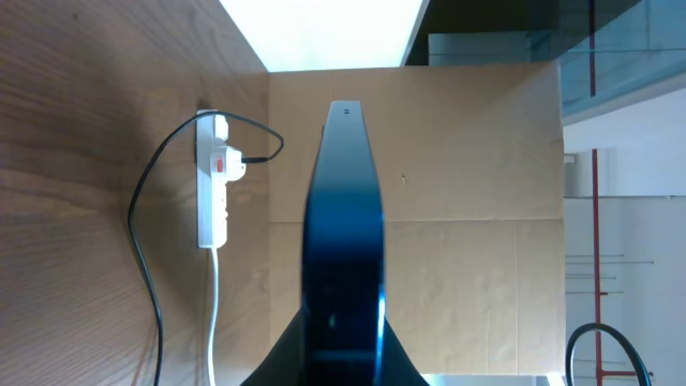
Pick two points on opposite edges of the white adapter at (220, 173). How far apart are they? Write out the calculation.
Physical span ≈ 20.2 cm
Opposite edges: (220, 116), (220, 246)
Apparent span = 246 - 116 = 130 px
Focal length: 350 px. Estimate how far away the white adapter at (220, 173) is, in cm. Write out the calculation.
Depth = focal length × physical span / apparent span = 350 × 20.2 / 130 = 54.4 cm
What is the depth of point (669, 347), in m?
2.97
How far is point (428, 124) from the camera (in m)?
0.93
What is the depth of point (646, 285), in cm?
298.0
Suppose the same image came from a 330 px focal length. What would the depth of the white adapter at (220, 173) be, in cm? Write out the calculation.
Depth = focal length × physical span / apparent span = 330 × 20.2 / 130 = 51.3 cm
